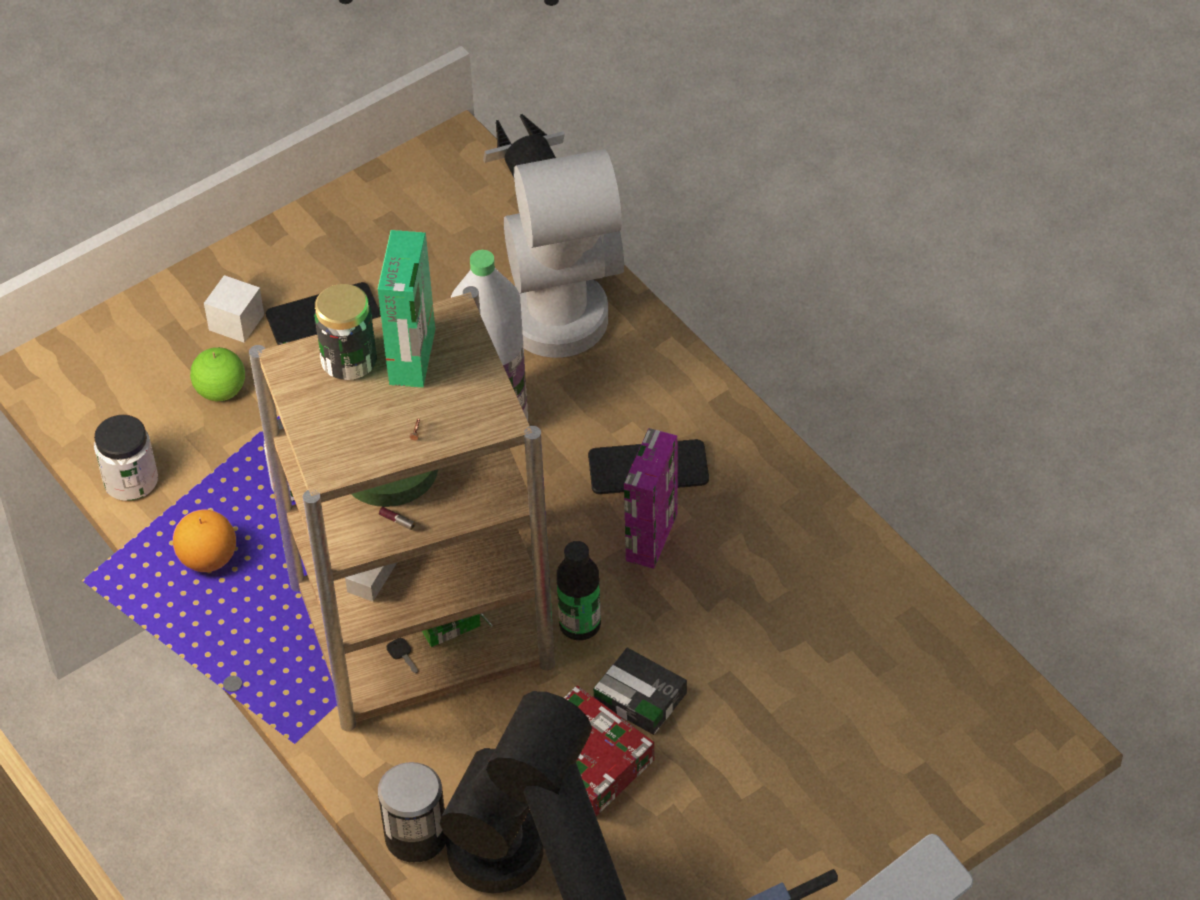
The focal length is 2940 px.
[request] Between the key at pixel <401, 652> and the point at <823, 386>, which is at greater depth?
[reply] the point at <823, 386>
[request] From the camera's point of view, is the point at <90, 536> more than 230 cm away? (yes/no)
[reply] yes
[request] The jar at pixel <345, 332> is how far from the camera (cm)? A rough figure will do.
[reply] 323 cm
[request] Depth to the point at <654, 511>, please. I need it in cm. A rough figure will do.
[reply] 360 cm
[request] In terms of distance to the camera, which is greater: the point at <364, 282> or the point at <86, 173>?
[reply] the point at <86, 173>
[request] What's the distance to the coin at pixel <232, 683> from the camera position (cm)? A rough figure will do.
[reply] 359 cm
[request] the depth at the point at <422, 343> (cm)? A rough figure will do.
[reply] 326 cm
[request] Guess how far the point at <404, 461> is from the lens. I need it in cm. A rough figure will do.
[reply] 323 cm
